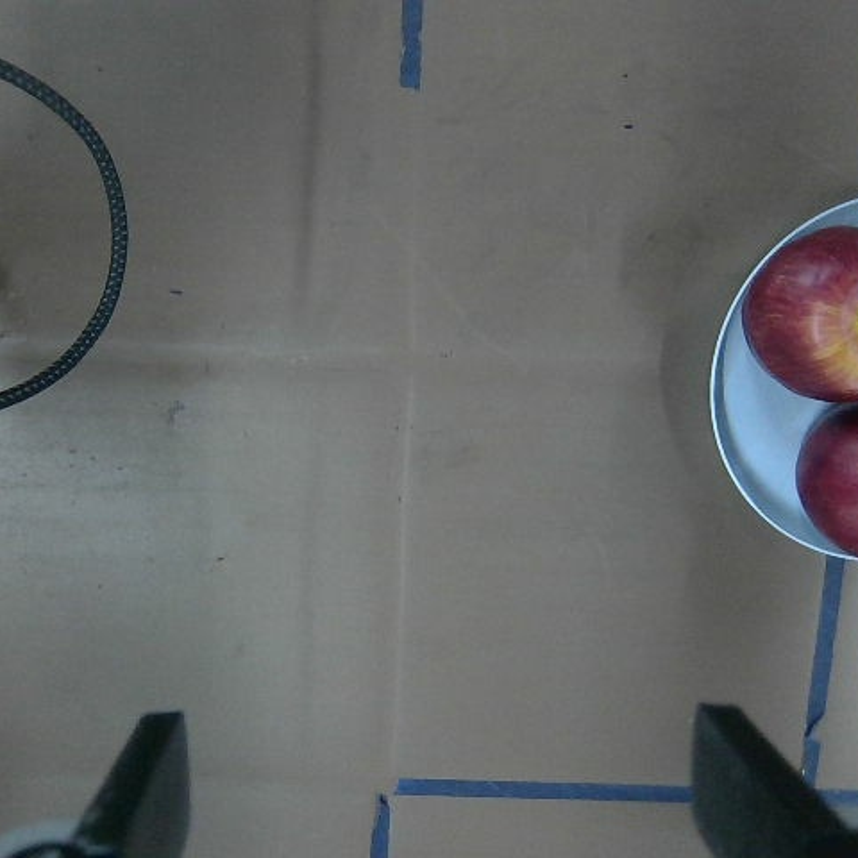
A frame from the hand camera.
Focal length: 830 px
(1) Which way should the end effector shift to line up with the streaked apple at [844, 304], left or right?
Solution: My answer: right.
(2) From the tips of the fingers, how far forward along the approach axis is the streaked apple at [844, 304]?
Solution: Roughly 8.1 inches.
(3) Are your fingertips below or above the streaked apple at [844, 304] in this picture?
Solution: In the picture, the fingertips are below the streaked apple at [844, 304].
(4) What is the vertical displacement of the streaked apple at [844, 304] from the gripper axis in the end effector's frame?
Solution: Approximately 3.6 inches up.
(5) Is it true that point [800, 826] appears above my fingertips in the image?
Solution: No.
